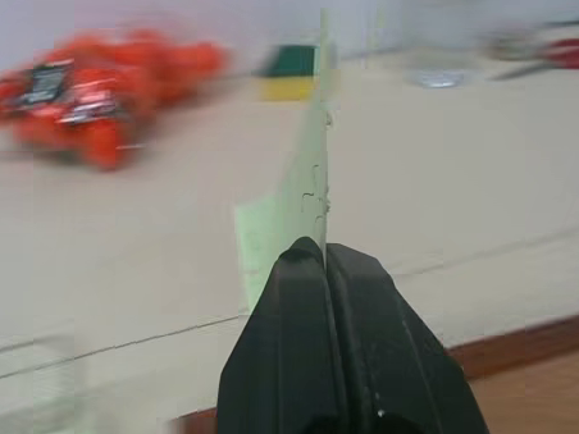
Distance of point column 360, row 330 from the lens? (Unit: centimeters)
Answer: 6.8
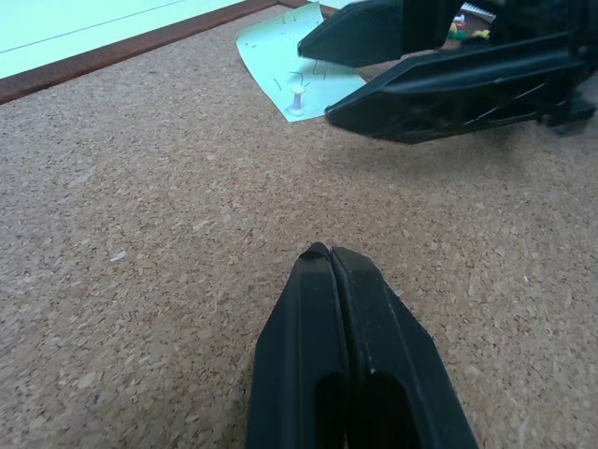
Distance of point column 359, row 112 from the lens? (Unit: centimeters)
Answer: 12.2
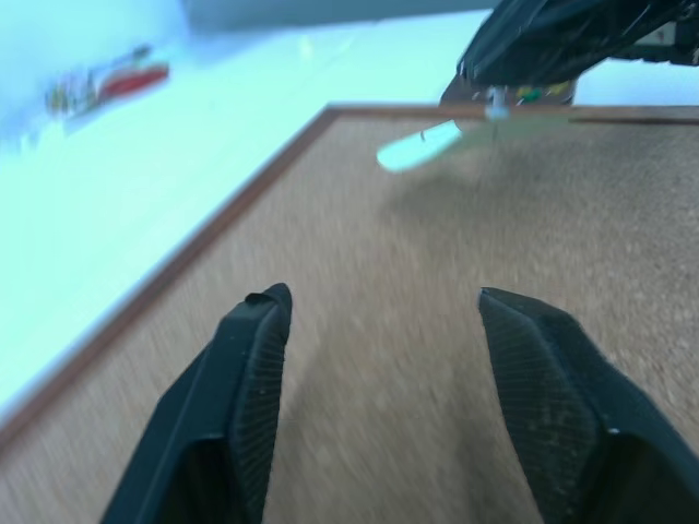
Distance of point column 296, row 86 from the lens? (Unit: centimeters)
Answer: 45.1
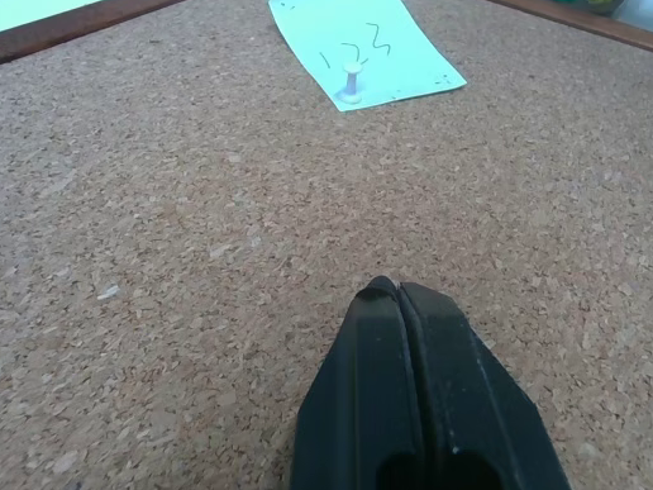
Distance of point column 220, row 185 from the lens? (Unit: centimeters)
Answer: 13.6
